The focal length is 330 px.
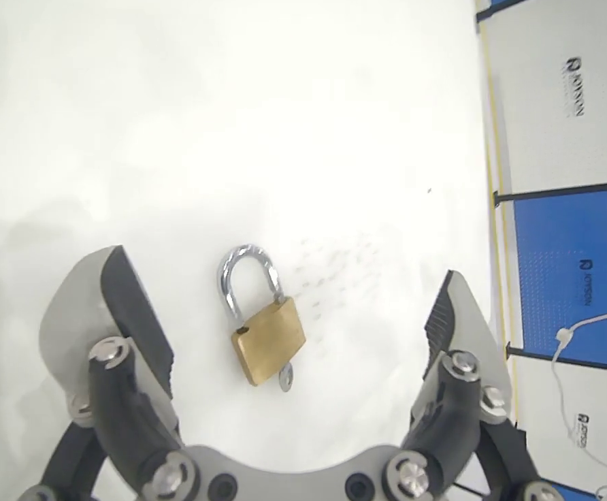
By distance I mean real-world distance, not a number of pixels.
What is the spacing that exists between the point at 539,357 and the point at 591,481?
1499 millimetres

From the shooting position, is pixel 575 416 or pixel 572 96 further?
pixel 575 416

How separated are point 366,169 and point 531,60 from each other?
2.99 meters

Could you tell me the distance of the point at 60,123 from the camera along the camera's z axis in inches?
4.93

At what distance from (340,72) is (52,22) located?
0.605 ft

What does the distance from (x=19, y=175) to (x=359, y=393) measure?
264mm

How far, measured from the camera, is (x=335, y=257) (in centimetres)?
24.5

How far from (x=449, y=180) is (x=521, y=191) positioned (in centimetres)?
286.2

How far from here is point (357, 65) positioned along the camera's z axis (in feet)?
0.87

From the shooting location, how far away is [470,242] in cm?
46.3

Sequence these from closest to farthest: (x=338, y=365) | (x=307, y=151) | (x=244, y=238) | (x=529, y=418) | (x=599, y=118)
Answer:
(x=244, y=238)
(x=307, y=151)
(x=338, y=365)
(x=599, y=118)
(x=529, y=418)

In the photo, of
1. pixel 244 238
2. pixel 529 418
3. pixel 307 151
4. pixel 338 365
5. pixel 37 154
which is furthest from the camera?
pixel 529 418

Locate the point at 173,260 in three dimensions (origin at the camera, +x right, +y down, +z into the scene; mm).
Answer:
(-63, 5, 158)

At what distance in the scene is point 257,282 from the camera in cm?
19.3

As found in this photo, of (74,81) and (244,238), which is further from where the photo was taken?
(244,238)

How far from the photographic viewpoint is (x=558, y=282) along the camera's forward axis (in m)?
2.67

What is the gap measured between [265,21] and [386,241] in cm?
19.1

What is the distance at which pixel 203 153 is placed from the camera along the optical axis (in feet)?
0.56

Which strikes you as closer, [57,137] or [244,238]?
[57,137]

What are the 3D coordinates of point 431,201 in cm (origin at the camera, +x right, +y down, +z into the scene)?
(14.3, -5.4, 36.6)

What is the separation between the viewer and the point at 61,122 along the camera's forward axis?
12.5cm

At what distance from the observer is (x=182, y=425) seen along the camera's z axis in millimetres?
160

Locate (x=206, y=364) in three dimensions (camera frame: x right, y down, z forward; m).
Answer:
(-0.052, 0.061, 0.170)
